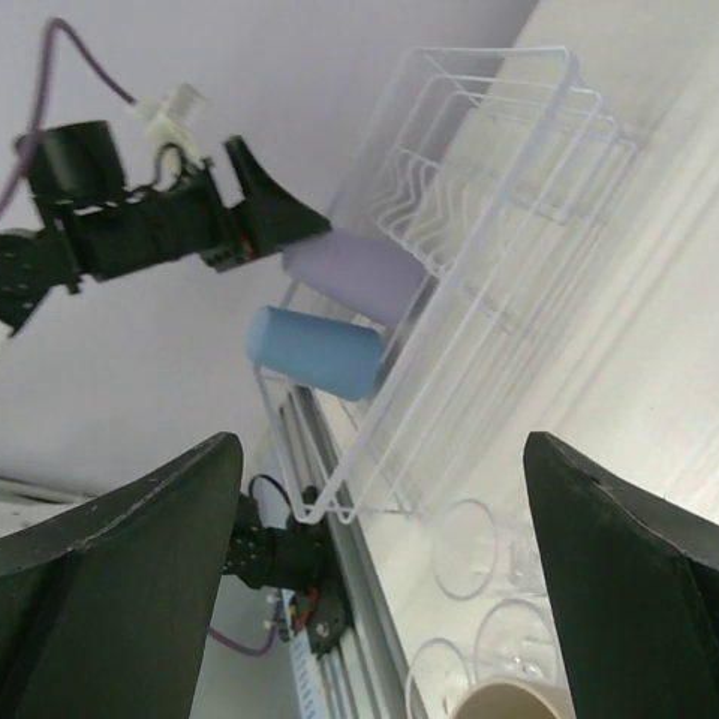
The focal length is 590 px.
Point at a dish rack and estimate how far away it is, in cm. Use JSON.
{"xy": [492, 165], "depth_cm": 62.4}
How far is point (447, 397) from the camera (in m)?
0.560
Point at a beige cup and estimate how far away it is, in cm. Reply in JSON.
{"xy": [505, 697], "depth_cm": 25.8}
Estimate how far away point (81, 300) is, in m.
0.740
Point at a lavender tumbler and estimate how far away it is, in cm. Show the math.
Position in the image: (364, 273)
Opposite edges: (336, 300), (368, 238)
Size in pixels = sqrt((368 - 336)^2 + (300 - 238)^2) = 70 px
Real size ≈ 7.1 cm
Distance from the camera = focal length * real size / size in pixels = 590 * 7.1 / 70 = 59.8 cm
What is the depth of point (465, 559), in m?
0.474
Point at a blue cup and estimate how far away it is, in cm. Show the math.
Position in the image: (331, 355)
Opposite edges: (249, 335), (378, 369)
Size in pixels = sqrt((378 - 249)^2 + (369 - 335)^2) = 133 px
Real size ≈ 14.1 cm
Distance from the camera = focal length * real size / size in pixels = 590 * 14.1 / 133 = 62.5 cm
